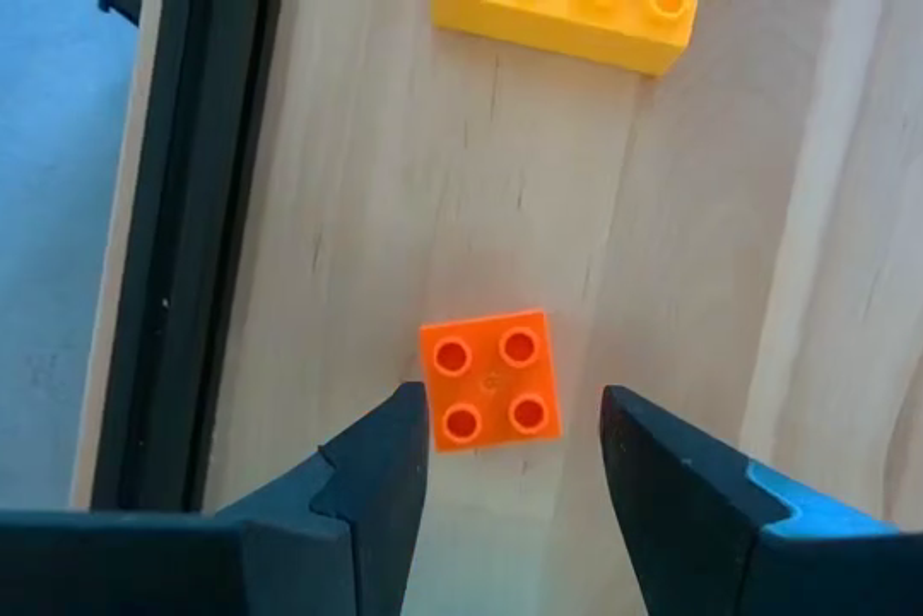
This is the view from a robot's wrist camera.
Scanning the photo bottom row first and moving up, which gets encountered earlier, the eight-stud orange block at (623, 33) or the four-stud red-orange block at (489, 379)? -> the four-stud red-orange block
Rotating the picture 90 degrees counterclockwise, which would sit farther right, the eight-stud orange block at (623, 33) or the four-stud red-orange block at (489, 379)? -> the four-stud red-orange block
